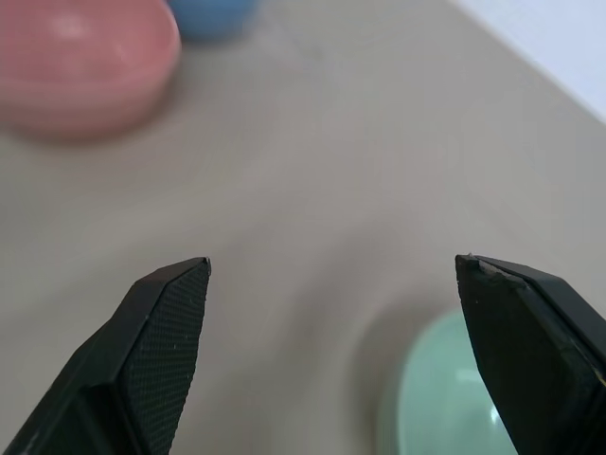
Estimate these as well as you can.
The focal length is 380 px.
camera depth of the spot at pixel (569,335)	6cm
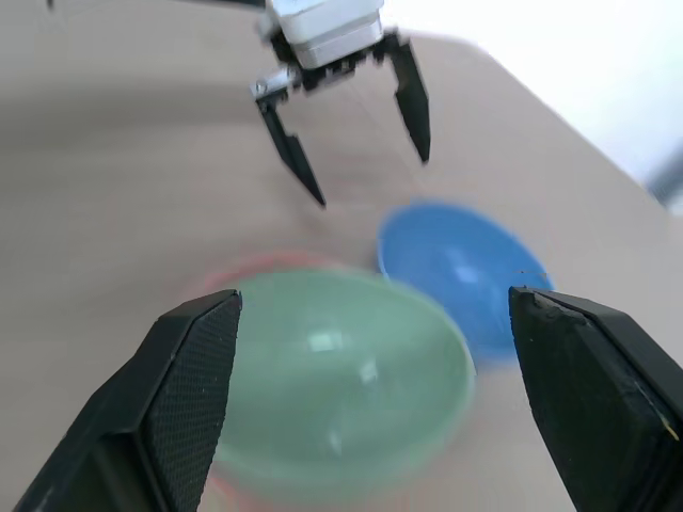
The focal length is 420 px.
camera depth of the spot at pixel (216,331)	8cm
